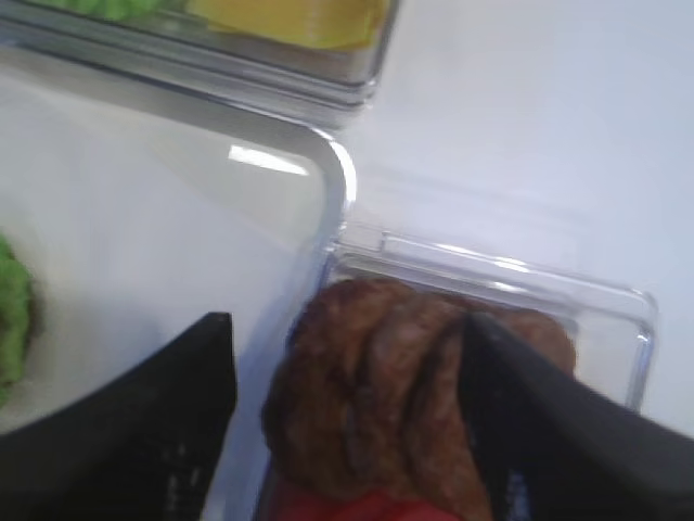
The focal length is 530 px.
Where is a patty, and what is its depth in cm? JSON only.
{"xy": [311, 391], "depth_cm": 19.1}
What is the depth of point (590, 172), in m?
0.258
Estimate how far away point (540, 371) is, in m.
0.090
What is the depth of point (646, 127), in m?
0.259
